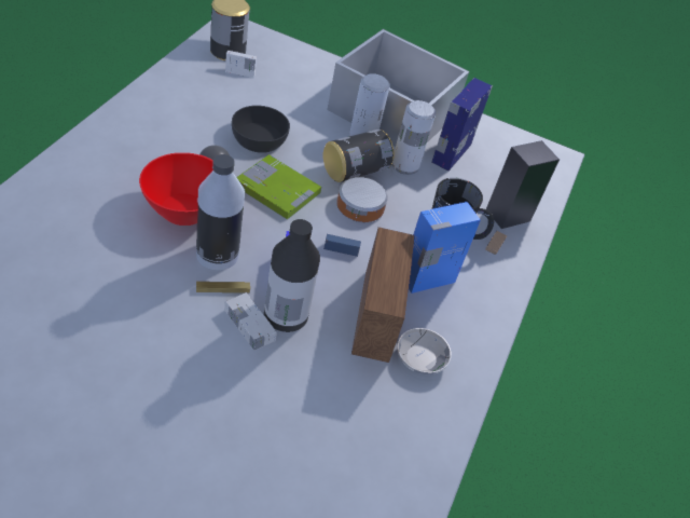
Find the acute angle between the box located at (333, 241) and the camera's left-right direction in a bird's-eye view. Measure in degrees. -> 8
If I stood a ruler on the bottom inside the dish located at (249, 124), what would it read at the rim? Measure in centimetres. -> 3.2
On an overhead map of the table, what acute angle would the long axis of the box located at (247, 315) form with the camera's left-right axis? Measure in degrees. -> 54
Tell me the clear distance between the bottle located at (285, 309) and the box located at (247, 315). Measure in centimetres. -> 0.7
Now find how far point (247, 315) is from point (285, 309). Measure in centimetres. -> 6.0
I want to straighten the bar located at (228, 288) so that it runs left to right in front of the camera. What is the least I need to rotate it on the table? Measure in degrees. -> 7
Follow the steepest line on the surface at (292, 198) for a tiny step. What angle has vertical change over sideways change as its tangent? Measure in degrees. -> 0
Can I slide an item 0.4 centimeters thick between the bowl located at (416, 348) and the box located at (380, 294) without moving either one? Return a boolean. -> true
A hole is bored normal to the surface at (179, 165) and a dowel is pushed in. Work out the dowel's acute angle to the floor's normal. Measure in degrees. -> 66
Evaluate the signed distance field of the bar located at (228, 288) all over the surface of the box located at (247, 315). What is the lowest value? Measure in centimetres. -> 1.7
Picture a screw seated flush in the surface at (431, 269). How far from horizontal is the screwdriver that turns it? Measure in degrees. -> 0
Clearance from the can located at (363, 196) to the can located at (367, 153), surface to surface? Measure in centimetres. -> 0.7
